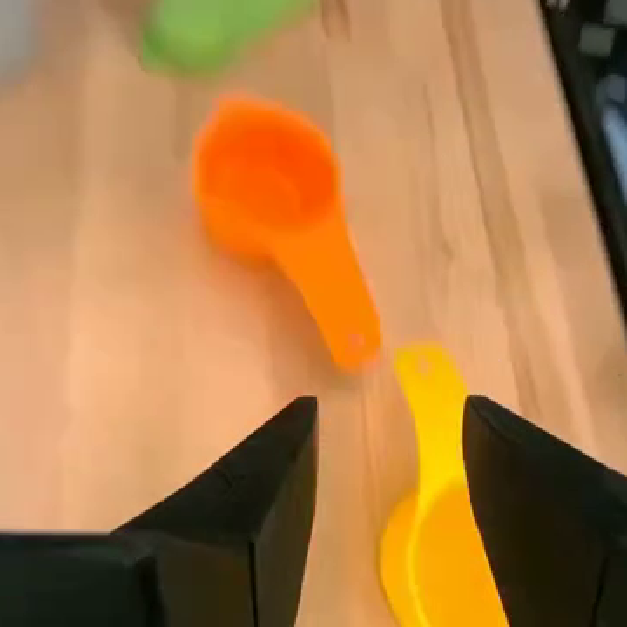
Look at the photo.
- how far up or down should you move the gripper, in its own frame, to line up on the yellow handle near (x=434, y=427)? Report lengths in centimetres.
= down 7.5
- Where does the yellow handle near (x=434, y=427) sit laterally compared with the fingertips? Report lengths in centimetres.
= right 3.3
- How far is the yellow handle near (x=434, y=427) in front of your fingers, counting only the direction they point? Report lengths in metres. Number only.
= 0.123
